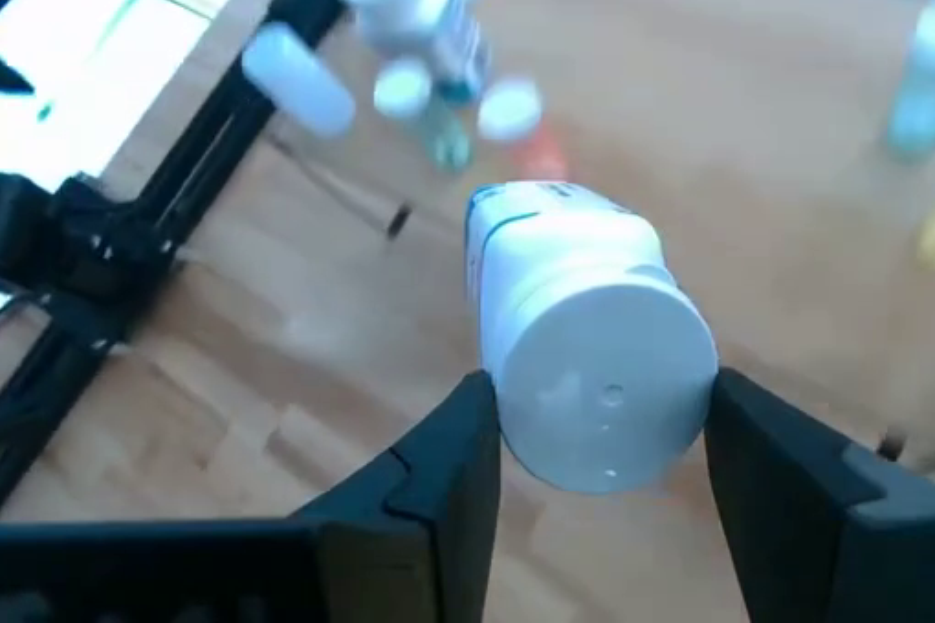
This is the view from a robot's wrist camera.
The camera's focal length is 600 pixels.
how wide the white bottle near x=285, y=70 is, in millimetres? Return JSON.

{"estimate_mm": 35}

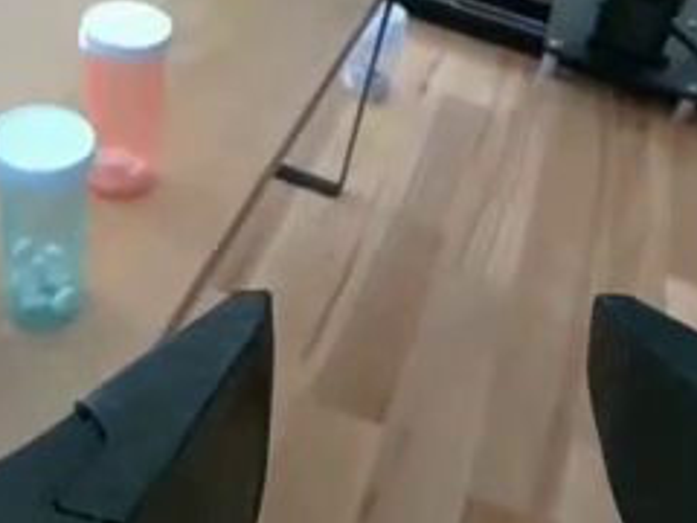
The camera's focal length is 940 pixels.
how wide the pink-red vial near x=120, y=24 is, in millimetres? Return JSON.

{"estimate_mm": 25}

